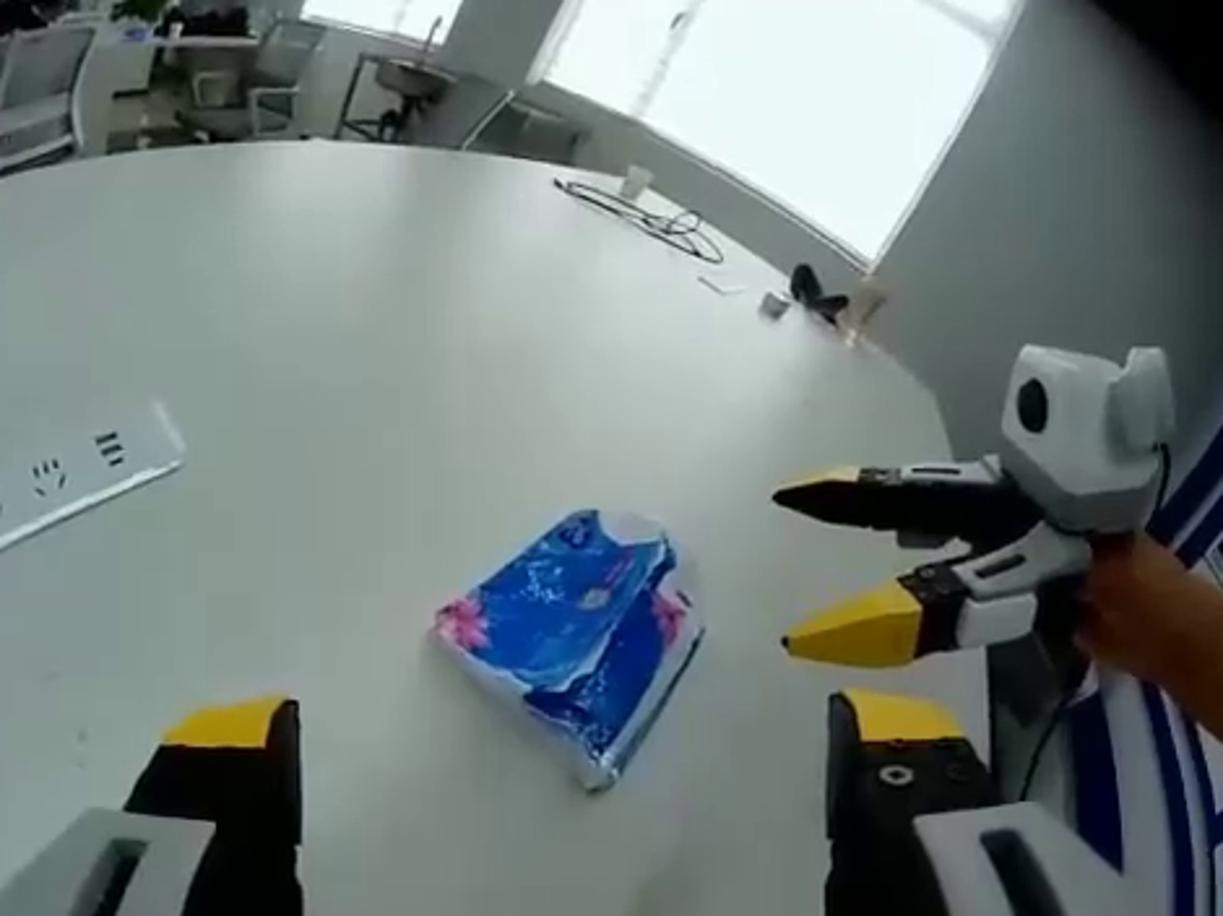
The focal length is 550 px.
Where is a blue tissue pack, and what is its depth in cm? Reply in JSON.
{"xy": [581, 631], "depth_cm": 25.1}
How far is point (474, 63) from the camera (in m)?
2.212
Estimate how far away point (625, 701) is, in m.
0.244
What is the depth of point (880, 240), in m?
1.707
